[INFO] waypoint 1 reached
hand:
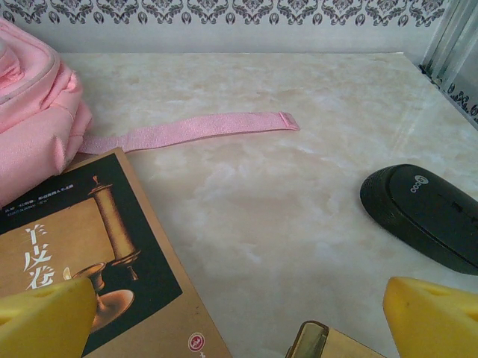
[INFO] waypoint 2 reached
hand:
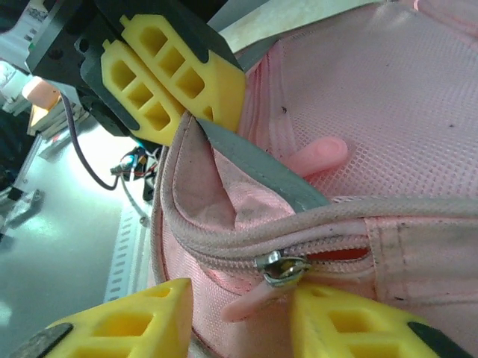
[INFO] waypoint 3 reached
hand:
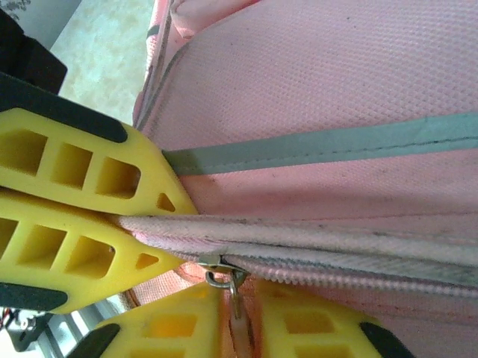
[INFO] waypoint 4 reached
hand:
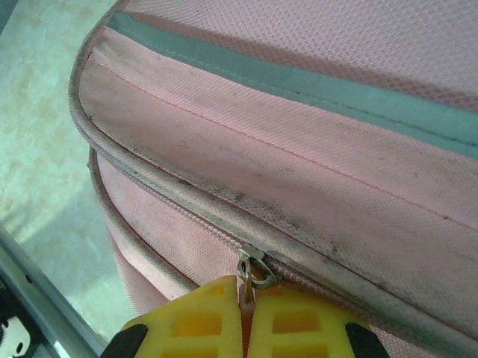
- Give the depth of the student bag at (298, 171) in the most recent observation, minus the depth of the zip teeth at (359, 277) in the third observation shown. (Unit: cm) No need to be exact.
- 3 centimeters.
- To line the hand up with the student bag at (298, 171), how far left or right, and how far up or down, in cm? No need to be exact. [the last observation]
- Right by 2 centimeters / up by 4 centimeters.
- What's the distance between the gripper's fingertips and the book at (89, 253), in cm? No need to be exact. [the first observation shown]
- 12 centimeters.
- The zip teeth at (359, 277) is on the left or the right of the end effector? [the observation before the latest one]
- Right.
